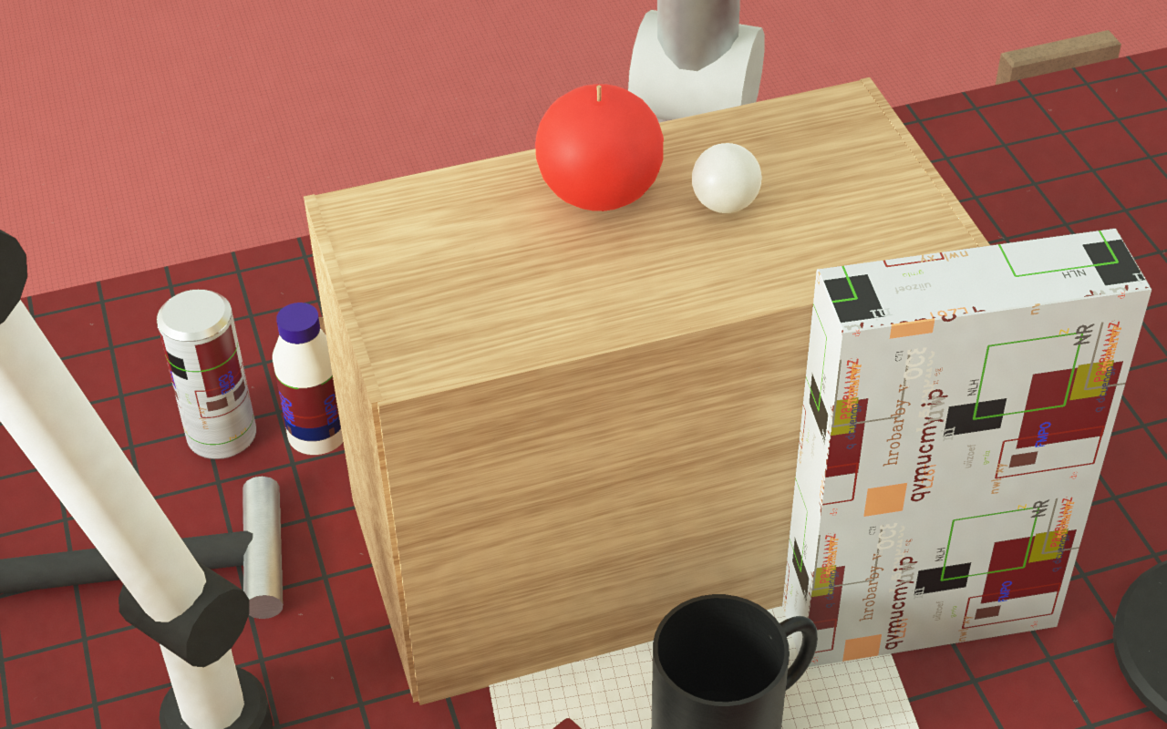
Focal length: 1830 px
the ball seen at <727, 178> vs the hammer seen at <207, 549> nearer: ball
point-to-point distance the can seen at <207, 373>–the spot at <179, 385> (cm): 3.0
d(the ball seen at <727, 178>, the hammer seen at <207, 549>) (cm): 47.2
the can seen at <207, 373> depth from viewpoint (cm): 132.2
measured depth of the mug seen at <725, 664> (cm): 120.9
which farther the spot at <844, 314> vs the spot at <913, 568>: spot at <913, 568>
